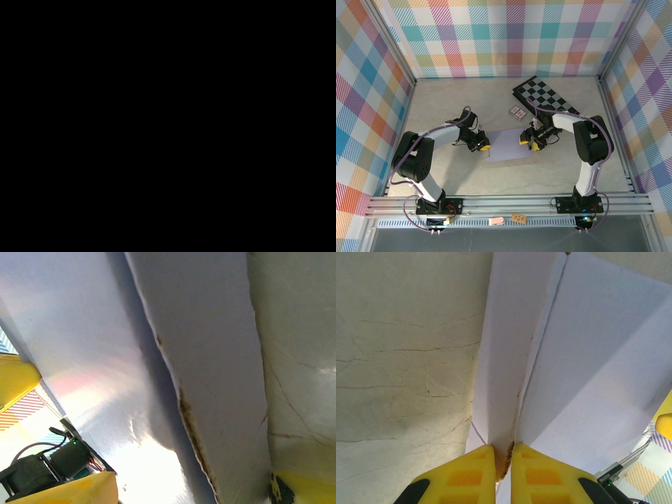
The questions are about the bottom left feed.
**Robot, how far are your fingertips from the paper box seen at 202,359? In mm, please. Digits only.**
56

